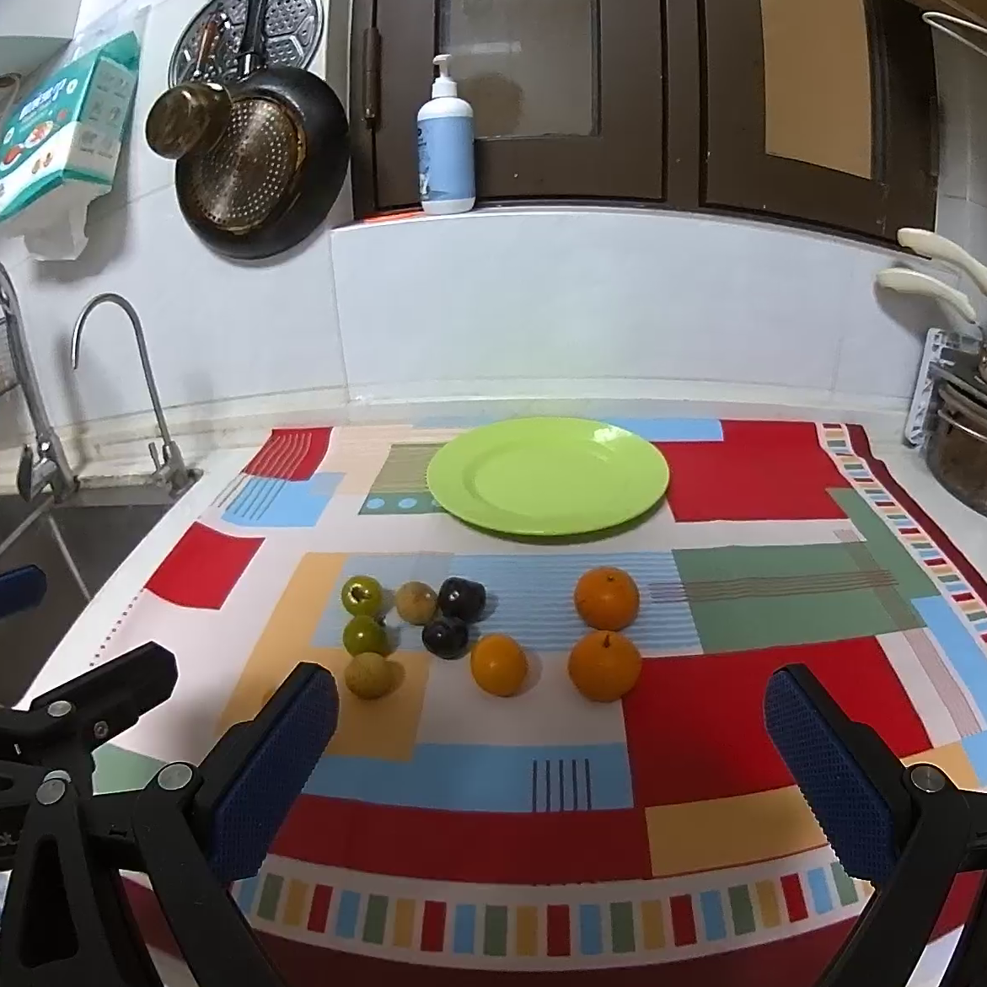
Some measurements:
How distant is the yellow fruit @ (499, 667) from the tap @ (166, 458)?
They're about 50.5 cm apart.
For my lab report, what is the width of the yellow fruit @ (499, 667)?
I'd put it at 3.1 cm.
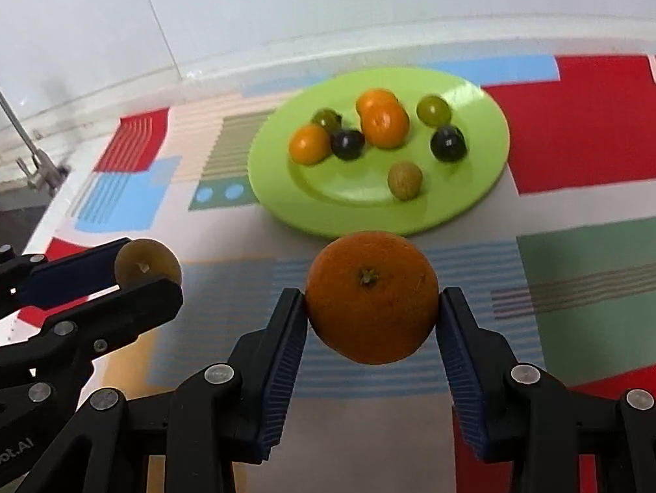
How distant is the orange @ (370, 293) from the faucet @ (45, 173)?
They're about 52.8 cm apart.
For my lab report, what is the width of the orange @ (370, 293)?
I'd put it at 3.9 cm.
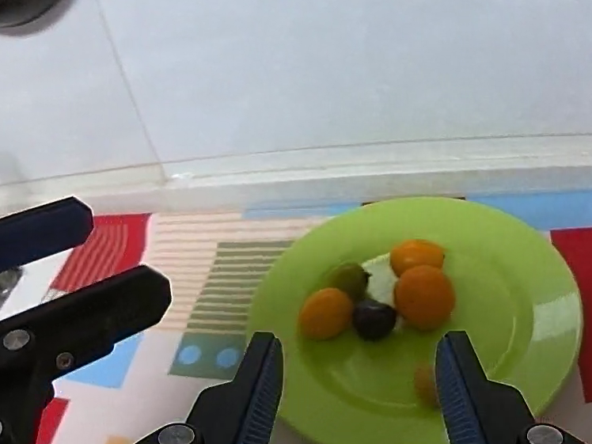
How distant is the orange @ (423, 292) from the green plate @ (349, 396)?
They're about 7.8 cm apart.
